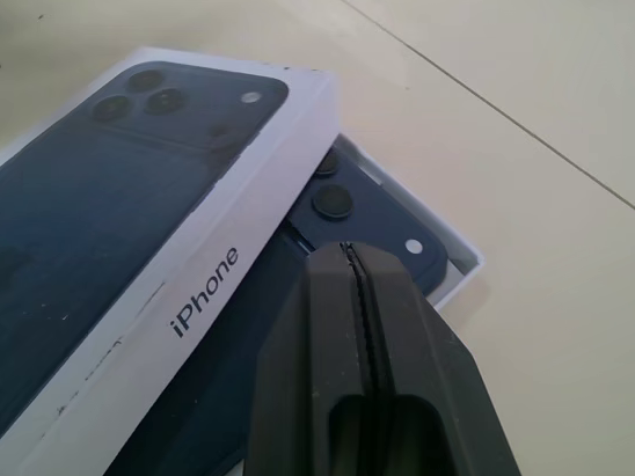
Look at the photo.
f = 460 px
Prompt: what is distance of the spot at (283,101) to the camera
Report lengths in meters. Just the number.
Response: 0.150

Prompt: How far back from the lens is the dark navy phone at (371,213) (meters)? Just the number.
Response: 0.162

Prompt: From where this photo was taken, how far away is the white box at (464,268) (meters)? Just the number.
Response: 0.166

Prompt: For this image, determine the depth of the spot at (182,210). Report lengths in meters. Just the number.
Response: 0.119

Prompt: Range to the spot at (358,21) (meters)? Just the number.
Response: 0.281

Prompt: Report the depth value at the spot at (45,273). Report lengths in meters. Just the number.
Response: 0.111

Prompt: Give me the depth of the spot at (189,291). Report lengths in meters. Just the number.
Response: 0.111

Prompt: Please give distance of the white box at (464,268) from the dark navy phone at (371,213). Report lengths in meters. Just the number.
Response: 0.039

